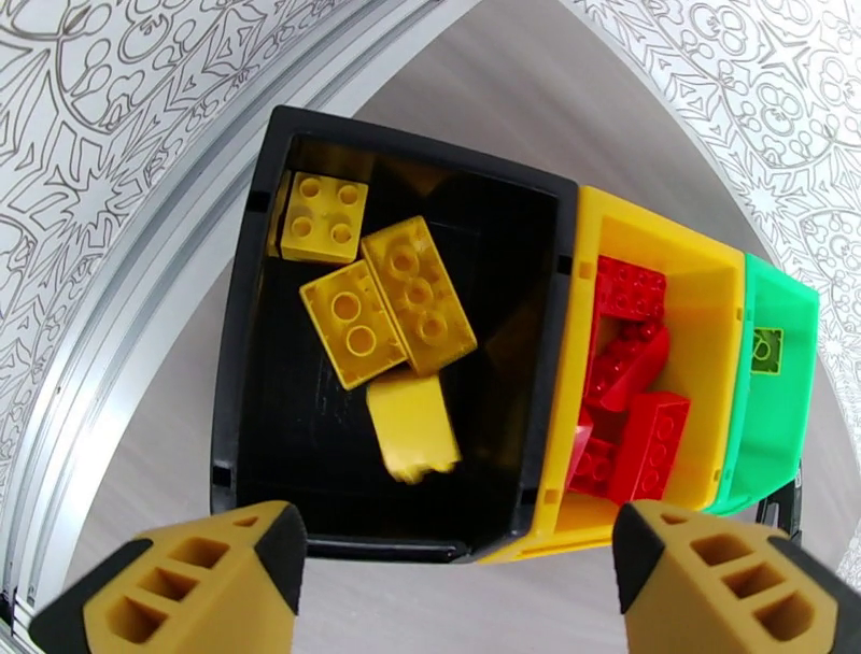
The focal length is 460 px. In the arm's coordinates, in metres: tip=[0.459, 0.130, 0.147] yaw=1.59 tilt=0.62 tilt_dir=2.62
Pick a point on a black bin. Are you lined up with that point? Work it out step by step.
Black bin: at (248, 355)
Spot straight below the gripper: (348, 432)
Offset right in the image ≈ -0.045 m
Offset up in the image ≈ 0.039 m
Image right, in the arm's axes = (cos(yaw), sin(yaw)) = (cos(1.59), sin(1.59)) = (-0.019, 1.000)
Image up, in the arm's axes = (-sin(yaw), cos(yaw)) = (-1.000, -0.019)
Move = offset right * image right + offset up * image up = -0.045 * (-0.019, 1.000) + 0.039 * (-1.000, -0.019) = (-0.038, -0.046) m
New position = tip + move = (0.459, 0.130) + (-0.038, -0.046) = (0.421, 0.084) m
Length of the move = sqrt((-0.038)^2 + (-0.046)^2) = 0.060 m
Lined up (within 0.02 m)? 0.060 >= 0.02, so no
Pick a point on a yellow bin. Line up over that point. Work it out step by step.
Yellow bin: at (570, 355)
Spot straight below the gripper: (348, 432)
Offset right in the image ≈ 0.070 m
Offset up in the image ≈ 0.040 m
Image right, in the arm's axes = (cos(yaw), sin(yaw)) = (cos(1.59), sin(1.59)) = (-0.019, 1.000)
Image up, in the arm's axes = (-sin(yaw), cos(yaw)) = (-1.000, -0.019)
Move = offset right * image right + offset up * image up = 0.070 * (-0.019, 1.000) + 0.040 * (-1.000, -0.019) = (-0.041, 0.069) m
New position = tip + move = (0.459, 0.130) + (-0.041, 0.069) = (0.418, 0.199) m
Length of the move = sqrt((-0.041)^2 + 0.069^2) = 0.080 m
Lined up to begin with (within 0.02 m)? 0.080 >= 0.02, so no
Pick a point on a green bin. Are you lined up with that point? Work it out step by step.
Green bin: at (791, 366)
Spot straight below the gripper: (348, 432)
Offset right in the image ≈ 0.298 m
Offset up in the image ≈ 0.025 m
Image right, in the arm's axes = (cos(yaw), sin(yaw)) = (cos(1.59), sin(1.59)) = (-0.019, 1.000)
Image up, in the arm's axes = (-sin(yaw), cos(yaw)) = (-1.000, -0.019)
Move = offset right * image right + offset up * image up = 0.298 * (-0.019, 1.000) + 0.025 * (-1.000, -0.019) = (-0.031, 0.298) m
New position = tip + move = (0.459, 0.130) + (-0.031, 0.298) = (0.428, 0.428) m
Length of the move = sqrt((-0.031)^2 + 0.298^2) = 0.300 m
Lined up (within 0.02 m)? 0.300 >= 0.02, so no
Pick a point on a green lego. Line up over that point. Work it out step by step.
Green lego: at (766, 351)
Spot straight below the gripper: (348, 432)
Offset right in the image ≈ 0.272 m
Offset up in the image ≈ 0.038 m
Image right, in the arm's axes = (cos(yaw), sin(yaw)) = (cos(1.59), sin(1.59)) = (-0.019, 1.000)
Image up, in the arm's axes = (-sin(yaw), cos(yaw)) = (-1.000, -0.019)
Move = offset right * image right + offset up * image up = 0.272 * (-0.019, 1.000) + 0.038 * (-1.000, -0.019) = (-0.043, 0.271) m
New position = tip + move = (0.459, 0.130) + (-0.043, 0.271) = (0.416, 0.401) m
Length of the move = sqrt((-0.043)^2 + 0.271^2) = 0.274 m
Lined up to begin with (within 0.02 m)? 0.274 >= 0.02, so no
